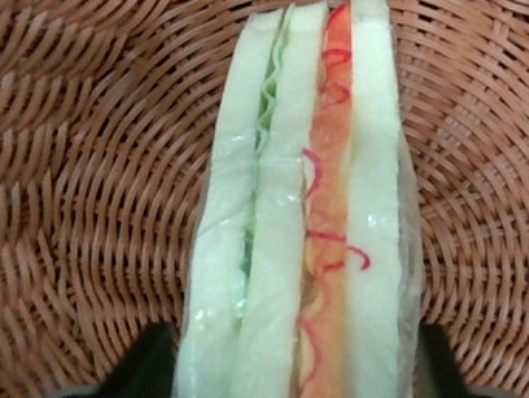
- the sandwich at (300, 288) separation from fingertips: 3.9 centimeters
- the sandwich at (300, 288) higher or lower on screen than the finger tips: higher
